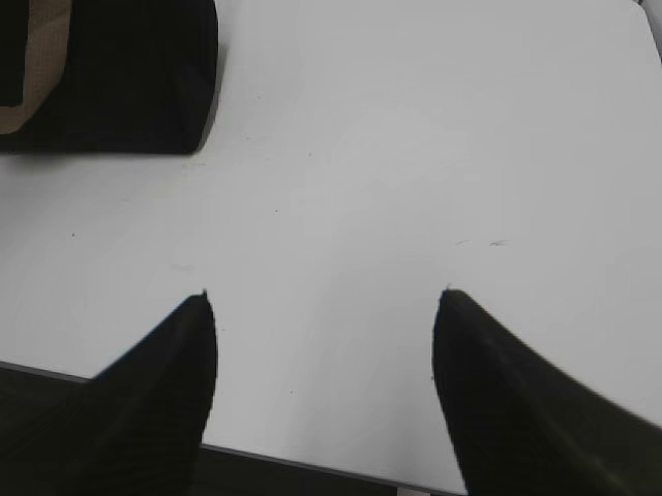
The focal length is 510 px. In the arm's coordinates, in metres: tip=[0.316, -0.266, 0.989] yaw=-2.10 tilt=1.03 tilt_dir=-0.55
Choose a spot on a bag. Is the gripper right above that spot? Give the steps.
Bag: at (125, 84)
Spot straight below the gripper: (311, 484)
Gap right in the picture ~ -0.139 m
Gap up in the picture ~ 0.257 m
Picture right, in the arm's axes = (cos(yaw), sin(yaw)) = (cos(-2.10), sin(-2.10)) = (-0.505, -0.863)
Picture up, in the arm's axes = (-sin(yaw), cos(yaw)) = (0.863, -0.505)
Move = gap right * picture right + gap up * picture up = -0.139 * (-0.505, -0.863) + 0.257 * (0.863, -0.505) = (0.292, -0.010) m
Goal = tip + move = (0.316, -0.266) + (0.292, -0.010) = (0.608, -0.276) m
Length of the move = sqrt(0.292**2 + (-0.010)**2) = 0.292 m
Lined up (within 0.02 m)? 0.292 >= 0.02, so no
